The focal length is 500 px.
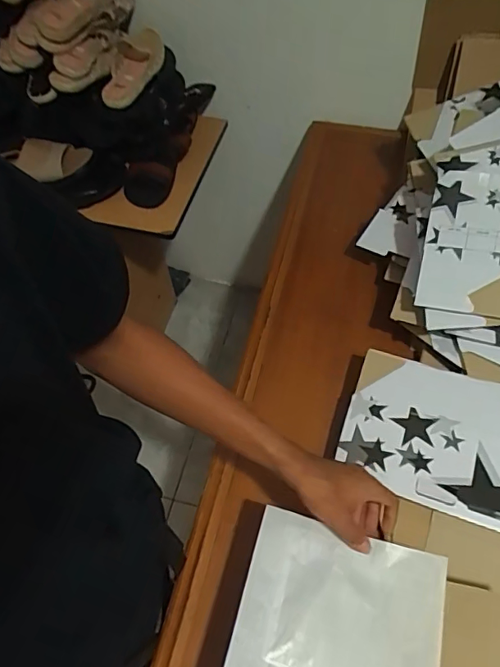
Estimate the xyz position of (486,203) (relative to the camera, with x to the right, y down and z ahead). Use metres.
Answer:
(0.334, -0.183, 0.704)

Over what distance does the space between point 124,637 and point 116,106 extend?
2.883ft

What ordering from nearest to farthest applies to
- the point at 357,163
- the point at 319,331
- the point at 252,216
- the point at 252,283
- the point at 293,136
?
1. the point at 319,331
2. the point at 357,163
3. the point at 293,136
4. the point at 252,216
5. the point at 252,283

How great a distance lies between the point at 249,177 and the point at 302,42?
42.2 centimetres

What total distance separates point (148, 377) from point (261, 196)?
1.081 m

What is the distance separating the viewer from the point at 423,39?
0.992 meters

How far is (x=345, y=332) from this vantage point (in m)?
0.865

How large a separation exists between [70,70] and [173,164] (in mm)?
265

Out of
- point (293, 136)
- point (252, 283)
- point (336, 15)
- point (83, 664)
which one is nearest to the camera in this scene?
point (83, 664)

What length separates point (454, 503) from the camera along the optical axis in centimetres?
63.8

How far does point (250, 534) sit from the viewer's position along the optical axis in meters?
0.685

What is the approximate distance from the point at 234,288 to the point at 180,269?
0.683 feet

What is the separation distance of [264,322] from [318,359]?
11.4 cm

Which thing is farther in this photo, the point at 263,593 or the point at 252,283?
the point at 252,283

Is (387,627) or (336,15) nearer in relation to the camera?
(387,627)

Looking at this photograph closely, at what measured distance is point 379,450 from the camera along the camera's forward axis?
0.685 meters

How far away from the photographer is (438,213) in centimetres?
72.1

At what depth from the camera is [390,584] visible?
0.557 meters

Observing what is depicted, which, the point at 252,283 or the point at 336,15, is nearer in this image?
the point at 336,15

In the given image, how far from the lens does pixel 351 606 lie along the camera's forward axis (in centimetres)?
55.1

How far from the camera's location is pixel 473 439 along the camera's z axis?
0.673 metres

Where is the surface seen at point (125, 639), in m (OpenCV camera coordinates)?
(-0.102, 0.252, 0.411)

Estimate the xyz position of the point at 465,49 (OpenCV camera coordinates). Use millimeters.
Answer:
(419, -551, 968)
